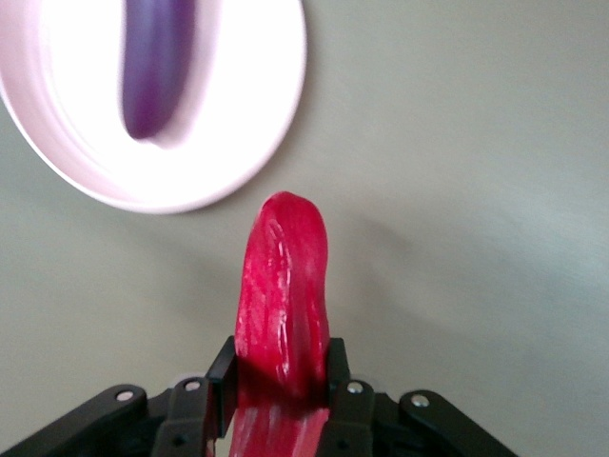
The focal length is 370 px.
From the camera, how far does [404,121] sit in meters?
0.236

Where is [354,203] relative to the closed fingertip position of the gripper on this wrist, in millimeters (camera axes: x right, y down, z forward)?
(42, -82, 86)

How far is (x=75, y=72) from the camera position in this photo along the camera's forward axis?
0.242 m

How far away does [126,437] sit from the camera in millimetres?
104

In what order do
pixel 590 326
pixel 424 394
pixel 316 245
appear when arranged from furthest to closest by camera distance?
1. pixel 590 326
2. pixel 316 245
3. pixel 424 394

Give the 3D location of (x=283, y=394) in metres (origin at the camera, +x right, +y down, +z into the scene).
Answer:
(-0.008, 0.056, 0.126)

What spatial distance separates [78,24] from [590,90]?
0.322 metres

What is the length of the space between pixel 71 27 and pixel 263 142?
0.146 meters

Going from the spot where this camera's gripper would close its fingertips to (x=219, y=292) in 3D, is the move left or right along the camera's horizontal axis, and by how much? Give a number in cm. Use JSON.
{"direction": "left", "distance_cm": 5.6}

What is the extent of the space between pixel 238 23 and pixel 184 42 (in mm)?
41

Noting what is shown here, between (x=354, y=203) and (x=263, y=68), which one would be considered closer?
(x=263, y=68)

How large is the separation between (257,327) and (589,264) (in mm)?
232

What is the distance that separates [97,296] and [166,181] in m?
0.116

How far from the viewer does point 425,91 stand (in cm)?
23.1

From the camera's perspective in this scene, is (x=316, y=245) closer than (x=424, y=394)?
No

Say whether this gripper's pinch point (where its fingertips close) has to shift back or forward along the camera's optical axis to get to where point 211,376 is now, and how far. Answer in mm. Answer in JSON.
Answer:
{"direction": "back", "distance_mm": 38}

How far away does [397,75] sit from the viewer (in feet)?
0.758

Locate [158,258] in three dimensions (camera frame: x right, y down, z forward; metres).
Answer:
(-0.112, 0.019, 0.275)

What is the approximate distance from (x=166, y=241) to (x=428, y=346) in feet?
0.678

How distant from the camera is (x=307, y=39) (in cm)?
23.2

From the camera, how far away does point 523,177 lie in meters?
0.235

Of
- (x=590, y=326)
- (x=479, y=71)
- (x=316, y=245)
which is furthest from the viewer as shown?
(x=590, y=326)

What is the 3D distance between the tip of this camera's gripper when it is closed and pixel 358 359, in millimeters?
124

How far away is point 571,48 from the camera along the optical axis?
21.7 centimetres

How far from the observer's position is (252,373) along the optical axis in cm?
13.2

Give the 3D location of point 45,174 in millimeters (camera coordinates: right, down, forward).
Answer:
(-195, -43, 271)

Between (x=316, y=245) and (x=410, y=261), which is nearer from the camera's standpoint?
(x=316, y=245)
